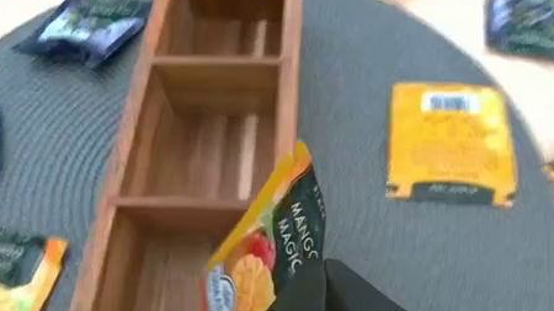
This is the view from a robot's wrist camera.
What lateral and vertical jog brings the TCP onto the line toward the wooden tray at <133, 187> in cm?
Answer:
7.7 centimeters to the left and 0.3 centimeters up.
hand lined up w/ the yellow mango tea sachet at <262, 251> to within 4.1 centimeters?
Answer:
Yes.
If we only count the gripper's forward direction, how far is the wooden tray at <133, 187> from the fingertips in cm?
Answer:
7.2 centimeters.
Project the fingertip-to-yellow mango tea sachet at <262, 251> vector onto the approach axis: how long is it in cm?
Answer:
1.7 centimeters.
